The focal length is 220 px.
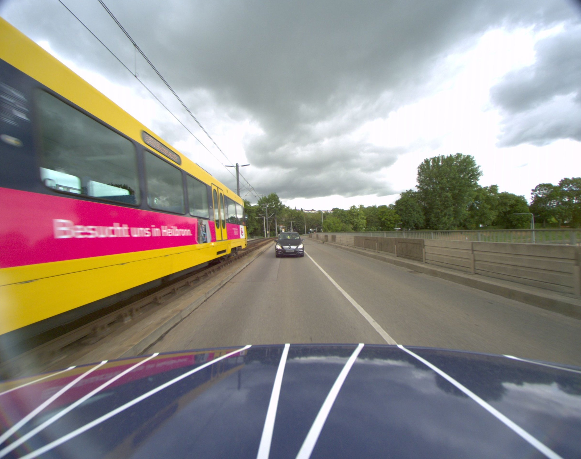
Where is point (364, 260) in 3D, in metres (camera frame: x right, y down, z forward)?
(4.18, 1.77, 12.36)

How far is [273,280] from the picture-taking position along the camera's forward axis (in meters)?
7.65

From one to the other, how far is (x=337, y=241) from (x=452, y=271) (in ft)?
50.9

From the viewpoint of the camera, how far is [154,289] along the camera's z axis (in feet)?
14.3

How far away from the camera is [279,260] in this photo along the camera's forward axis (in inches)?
510

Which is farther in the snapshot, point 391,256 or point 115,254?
point 391,256

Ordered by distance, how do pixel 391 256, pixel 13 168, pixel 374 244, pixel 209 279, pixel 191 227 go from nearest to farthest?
pixel 13 168, pixel 191 227, pixel 209 279, pixel 391 256, pixel 374 244

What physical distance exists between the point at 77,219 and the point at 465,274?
8.52 metres

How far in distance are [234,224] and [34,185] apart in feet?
28.5

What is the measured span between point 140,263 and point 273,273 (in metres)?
5.65

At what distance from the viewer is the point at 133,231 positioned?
3.58 m

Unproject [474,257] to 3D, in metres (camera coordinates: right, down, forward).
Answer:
(4.94, 0.77, 5.94)

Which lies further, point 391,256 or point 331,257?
point 331,257

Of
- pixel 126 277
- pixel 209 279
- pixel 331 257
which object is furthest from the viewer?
pixel 331 257

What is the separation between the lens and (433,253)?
7.54m

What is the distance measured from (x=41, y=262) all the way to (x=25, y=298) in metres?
0.36

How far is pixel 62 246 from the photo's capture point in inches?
95.6

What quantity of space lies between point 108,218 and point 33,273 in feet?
3.74

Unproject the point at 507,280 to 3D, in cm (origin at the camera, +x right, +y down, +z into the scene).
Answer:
(494, 116, 502)

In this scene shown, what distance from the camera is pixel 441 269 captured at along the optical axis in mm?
7200

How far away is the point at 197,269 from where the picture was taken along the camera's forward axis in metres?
6.03

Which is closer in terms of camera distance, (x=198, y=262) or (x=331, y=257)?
(x=198, y=262)

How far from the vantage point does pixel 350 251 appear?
16.0 m
